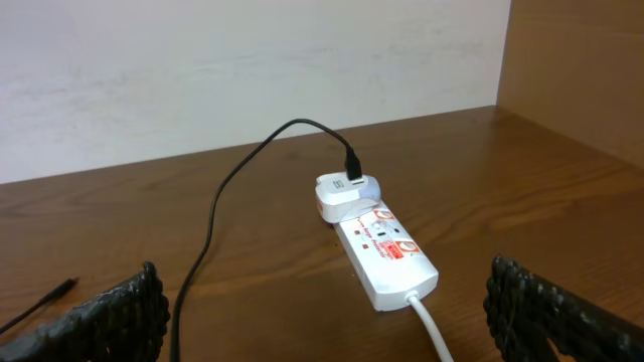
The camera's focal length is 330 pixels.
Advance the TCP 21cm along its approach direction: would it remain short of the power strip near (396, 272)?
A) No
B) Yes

A) No

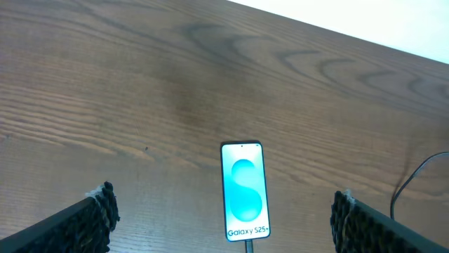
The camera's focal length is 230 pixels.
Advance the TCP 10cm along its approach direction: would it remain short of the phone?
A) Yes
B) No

A) Yes

